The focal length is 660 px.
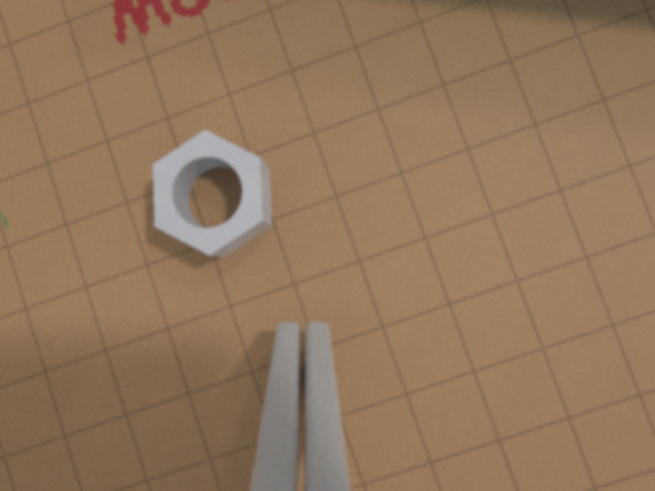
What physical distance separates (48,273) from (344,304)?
48mm

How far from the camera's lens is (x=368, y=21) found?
4.12 inches

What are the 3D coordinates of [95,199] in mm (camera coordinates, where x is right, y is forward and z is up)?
(-38, 107, 8)

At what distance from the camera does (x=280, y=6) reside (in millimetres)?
106

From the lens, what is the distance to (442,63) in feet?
0.34

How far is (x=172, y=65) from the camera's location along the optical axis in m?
0.11

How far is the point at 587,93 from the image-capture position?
10.1cm

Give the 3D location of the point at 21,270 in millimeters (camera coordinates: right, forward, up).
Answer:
(-50, 107, -4)

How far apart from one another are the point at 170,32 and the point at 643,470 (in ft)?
0.32

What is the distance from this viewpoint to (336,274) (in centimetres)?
10.3

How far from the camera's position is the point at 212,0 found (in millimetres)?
107

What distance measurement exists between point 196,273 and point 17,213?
0.03 meters

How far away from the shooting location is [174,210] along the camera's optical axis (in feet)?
0.32

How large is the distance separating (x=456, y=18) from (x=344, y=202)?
0.110 ft
